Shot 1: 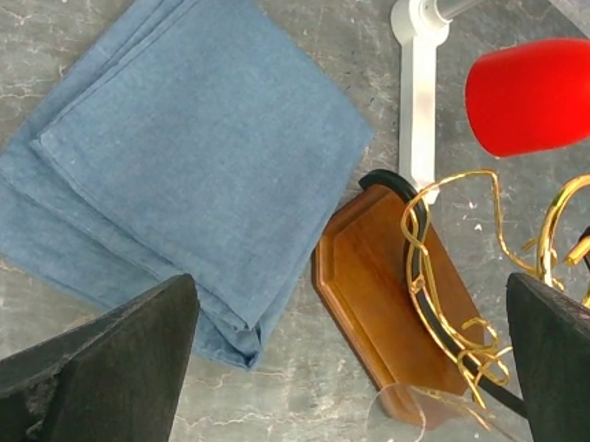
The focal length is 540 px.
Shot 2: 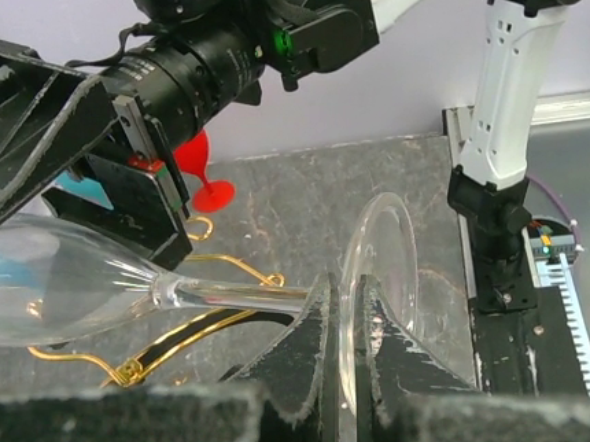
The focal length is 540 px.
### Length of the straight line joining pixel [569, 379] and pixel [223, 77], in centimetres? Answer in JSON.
{"value_cm": 48.3}

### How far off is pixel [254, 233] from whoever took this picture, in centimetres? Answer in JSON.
{"value_cm": 84.1}

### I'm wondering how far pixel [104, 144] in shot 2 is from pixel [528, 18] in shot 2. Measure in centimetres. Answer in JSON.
{"value_cm": 35.5}

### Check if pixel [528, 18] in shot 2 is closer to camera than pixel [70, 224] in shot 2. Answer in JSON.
{"value": false}

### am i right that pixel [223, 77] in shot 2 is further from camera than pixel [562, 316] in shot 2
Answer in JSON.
{"value": false}

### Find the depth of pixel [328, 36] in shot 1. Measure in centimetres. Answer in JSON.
{"value_cm": 47.7}

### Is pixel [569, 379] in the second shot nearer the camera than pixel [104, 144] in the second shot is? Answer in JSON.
{"value": false}

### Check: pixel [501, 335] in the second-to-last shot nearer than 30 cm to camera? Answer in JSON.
{"value": false}

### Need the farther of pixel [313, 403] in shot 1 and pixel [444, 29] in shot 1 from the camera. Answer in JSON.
{"value": "pixel [444, 29] in shot 1"}

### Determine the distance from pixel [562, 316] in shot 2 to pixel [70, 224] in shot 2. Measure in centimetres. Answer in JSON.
{"value_cm": 56.1}

